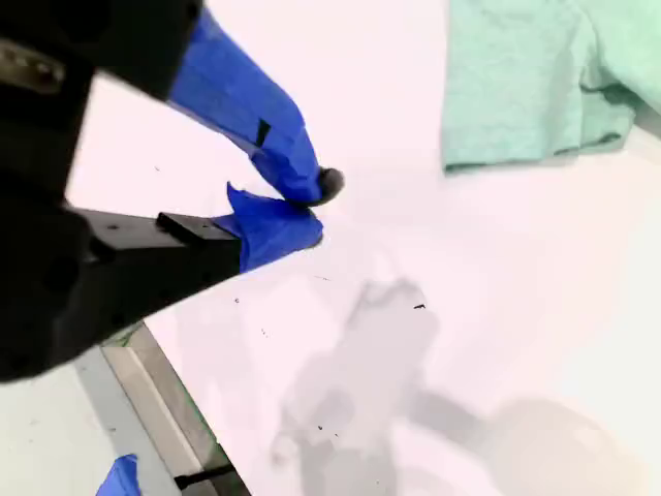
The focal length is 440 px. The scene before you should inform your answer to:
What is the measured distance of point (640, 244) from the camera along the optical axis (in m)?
0.149

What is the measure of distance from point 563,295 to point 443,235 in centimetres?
5.4

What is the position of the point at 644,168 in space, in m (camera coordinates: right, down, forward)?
(0.098, -0.026, 0.153)

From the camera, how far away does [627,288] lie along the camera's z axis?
149mm

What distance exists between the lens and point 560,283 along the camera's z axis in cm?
16.1

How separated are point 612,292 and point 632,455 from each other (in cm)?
5.4

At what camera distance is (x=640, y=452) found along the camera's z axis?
13.8 cm

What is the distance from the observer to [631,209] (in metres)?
0.153

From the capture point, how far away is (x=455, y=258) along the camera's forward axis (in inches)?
7.38

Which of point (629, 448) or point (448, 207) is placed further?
point (448, 207)

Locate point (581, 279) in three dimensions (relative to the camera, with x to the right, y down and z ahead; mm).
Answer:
(80, 16, 157)

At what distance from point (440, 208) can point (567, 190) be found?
51mm

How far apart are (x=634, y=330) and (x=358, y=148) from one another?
150 millimetres

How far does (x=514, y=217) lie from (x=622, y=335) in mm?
57

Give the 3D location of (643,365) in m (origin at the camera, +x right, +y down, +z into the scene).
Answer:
(0.091, 0.043, 0.142)

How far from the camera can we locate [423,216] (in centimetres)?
20.1

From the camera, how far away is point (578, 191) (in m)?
0.164

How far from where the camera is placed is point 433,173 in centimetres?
20.3

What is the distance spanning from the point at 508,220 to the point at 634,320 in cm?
5.6
